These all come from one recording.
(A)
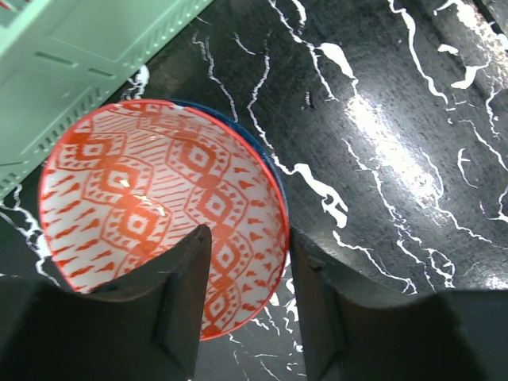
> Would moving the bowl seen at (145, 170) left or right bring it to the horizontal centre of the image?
Right.
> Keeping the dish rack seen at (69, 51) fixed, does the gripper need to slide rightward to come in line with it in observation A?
No.
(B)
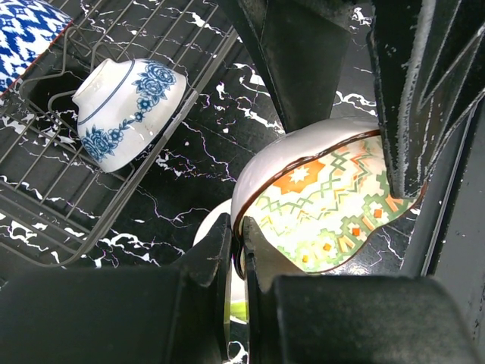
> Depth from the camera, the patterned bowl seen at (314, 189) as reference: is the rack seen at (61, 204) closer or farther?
Farther.
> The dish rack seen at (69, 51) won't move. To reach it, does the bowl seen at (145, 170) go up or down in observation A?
Up.
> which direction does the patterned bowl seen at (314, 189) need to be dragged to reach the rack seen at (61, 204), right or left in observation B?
Left.
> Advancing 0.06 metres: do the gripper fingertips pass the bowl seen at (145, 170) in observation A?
Yes.
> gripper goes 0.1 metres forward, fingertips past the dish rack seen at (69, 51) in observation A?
Yes.
